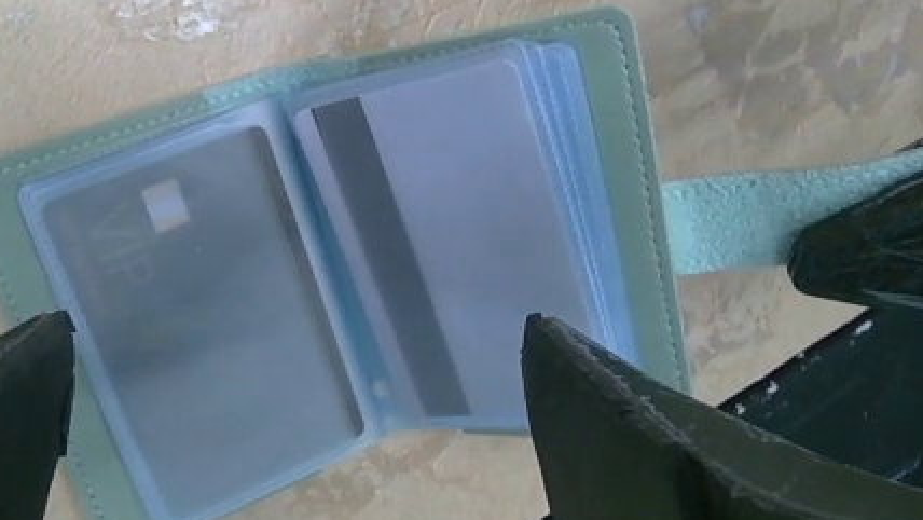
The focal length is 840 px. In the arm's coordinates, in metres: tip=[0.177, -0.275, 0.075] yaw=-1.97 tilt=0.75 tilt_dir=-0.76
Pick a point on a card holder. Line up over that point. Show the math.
Card holder: pixel (300, 257)
Spot straight below the gripper: (229, 264)
Error right in the image ≈ 0.017 m
Error up in the image ≈ 0.000 m
Image right, in the arm's axes = (cos(yaw), sin(yaw)) = (cos(-1.97), sin(-1.97)) = (-0.389, -0.921)
Image up, in the arm's axes = (-sin(yaw), cos(yaw)) = (0.921, -0.389)
Move = error right × image right + error up × image up = 0.017 × (-0.389, -0.921) + 0.000 × (0.921, -0.389) = (-0.007, -0.016) m
Goal = tip + move = (0.177, -0.275) + (-0.007, -0.016) = (0.170, -0.291) m
Length of the move = √((-0.007)² + (-0.016)²) = 0.017 m
Lined up before the move (within 0.02 m)? 0.017 < 0.02, so yes
